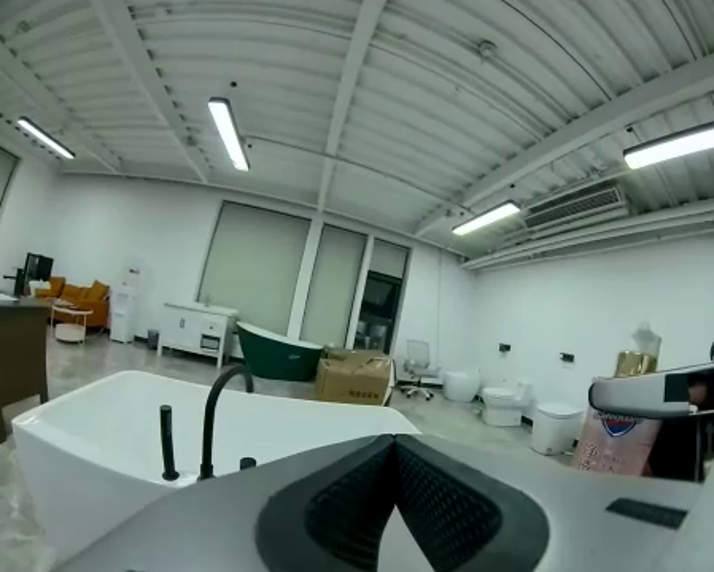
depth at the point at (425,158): 2.50m
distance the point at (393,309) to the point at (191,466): 3.90m
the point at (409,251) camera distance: 4.52m
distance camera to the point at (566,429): 1.62m
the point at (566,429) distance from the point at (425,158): 3.34m
